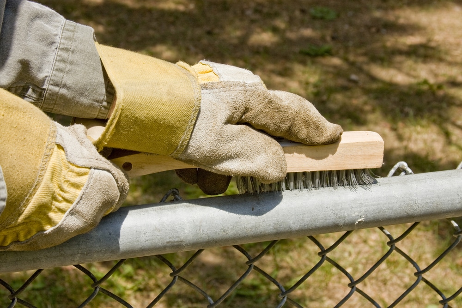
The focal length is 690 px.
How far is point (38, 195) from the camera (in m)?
0.535
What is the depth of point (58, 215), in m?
0.546
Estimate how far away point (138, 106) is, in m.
0.568
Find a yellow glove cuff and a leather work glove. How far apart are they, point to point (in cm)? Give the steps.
Yellow glove cuff: pixel (149, 103), depth ≈ 57.2 cm
Leather work glove: pixel (206, 117), depth ≈ 59.5 cm
Gap in the image plane ≈ 4.8 cm
Depth gap = 59.5 − 57.2 = 2.3 cm
Straight-line distance = √(gap in the image plane² + depth gap²) = √(4.8² + 2.3²) = 5.3 cm
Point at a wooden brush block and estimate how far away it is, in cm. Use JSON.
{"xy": [294, 151], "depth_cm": 64.7}
